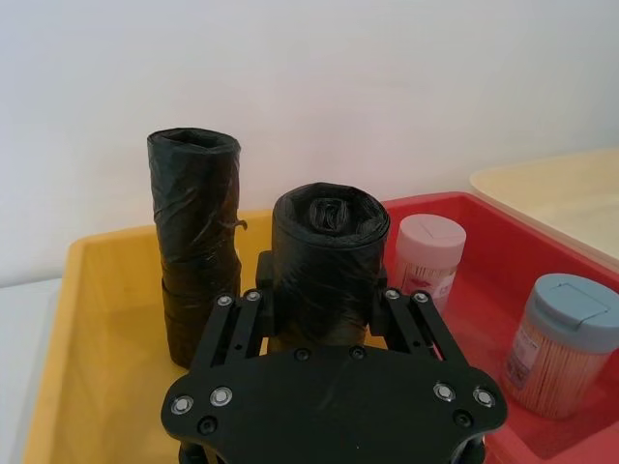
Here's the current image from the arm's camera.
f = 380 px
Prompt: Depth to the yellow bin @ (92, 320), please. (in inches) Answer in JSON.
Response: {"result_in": 10.9}

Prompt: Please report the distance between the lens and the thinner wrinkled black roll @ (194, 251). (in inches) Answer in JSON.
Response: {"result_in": 9.2}

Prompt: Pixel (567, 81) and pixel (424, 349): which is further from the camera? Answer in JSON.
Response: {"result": "pixel (567, 81)"}

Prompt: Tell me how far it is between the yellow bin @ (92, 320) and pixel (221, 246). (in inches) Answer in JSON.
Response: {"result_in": 4.9}

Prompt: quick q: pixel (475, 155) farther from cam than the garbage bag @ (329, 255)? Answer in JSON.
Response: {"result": true}

